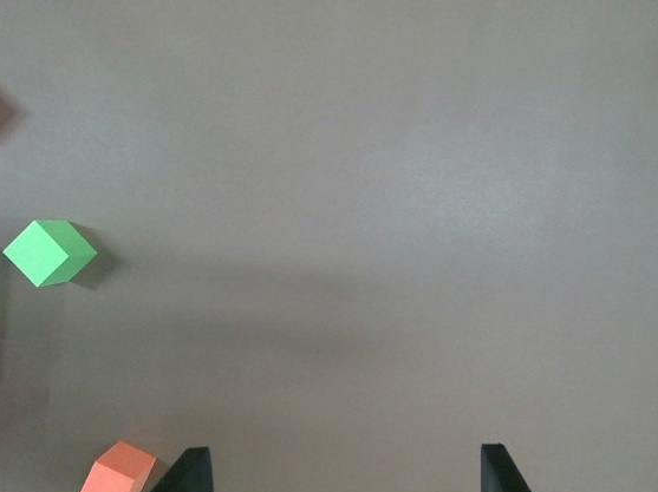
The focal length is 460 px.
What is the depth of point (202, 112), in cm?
60.4
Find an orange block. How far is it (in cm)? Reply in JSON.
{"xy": [117, 478], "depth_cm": 61.5}
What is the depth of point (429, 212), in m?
0.615
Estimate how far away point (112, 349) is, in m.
0.655
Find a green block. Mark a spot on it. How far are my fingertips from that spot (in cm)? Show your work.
Where the fingertips would meet: at (348, 451), depth ≈ 16.4 cm
Green block: at (51, 253), depth ≈ 57.2 cm
Ahead = object depth - fingertip depth = 57.2 - 16.4 = 40.8 cm
Right of the fingertips ≈ -40.3 cm
Down from the fingertips ≈ -10.0 cm
Straight-line distance = sqrt(ahead^2 + right^2 + down^2) = sqrt(40.8^2 + (-40.3)^2 + (-10.0)^2) = 58.2 cm
